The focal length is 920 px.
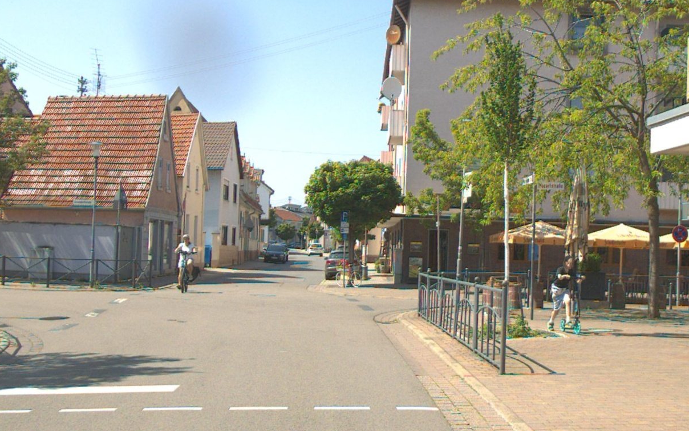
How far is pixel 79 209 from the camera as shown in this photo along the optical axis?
38.2 metres

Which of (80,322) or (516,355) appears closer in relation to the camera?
(516,355)

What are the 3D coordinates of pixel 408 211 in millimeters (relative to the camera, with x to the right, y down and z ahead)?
(2808, -173, 40430)

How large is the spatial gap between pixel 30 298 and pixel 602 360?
17.9m

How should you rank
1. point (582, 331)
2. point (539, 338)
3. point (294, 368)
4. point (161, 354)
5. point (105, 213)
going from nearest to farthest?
point (294, 368) → point (161, 354) → point (539, 338) → point (582, 331) → point (105, 213)

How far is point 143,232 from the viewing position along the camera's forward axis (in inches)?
1468

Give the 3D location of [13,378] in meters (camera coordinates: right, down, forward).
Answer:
(-3.82, 1.80, 10.71)

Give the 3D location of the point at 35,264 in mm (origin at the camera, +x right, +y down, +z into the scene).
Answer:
(-11221, 1672, 33681)

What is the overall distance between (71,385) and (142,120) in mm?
31531

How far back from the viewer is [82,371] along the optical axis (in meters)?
11.4

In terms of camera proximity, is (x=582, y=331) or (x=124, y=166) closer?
(x=582, y=331)

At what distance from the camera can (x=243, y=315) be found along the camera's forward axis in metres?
20.3

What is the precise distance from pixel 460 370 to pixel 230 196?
168 feet

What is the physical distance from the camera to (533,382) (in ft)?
32.2

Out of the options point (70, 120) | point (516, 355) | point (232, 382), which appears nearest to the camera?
point (232, 382)

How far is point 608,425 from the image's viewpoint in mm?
7406

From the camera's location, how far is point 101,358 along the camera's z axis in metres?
12.9

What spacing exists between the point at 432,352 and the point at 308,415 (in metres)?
5.69

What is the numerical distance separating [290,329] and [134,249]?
20417 mm

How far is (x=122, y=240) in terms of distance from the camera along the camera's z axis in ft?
112

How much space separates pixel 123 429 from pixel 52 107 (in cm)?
3726

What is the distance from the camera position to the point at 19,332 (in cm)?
1758
